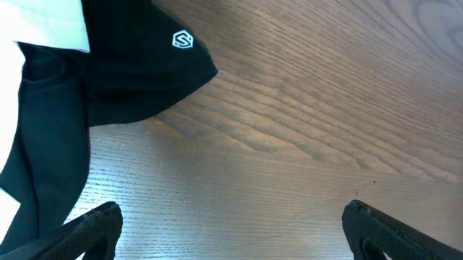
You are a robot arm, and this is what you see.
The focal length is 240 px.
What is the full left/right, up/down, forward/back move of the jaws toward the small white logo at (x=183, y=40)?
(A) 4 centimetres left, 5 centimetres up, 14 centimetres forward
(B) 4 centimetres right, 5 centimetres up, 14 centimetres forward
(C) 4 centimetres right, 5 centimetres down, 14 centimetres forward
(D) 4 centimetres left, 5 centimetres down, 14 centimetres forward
(A)
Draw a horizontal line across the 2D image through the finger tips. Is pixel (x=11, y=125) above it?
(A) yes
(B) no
(A)
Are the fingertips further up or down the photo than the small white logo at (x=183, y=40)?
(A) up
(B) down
(B)
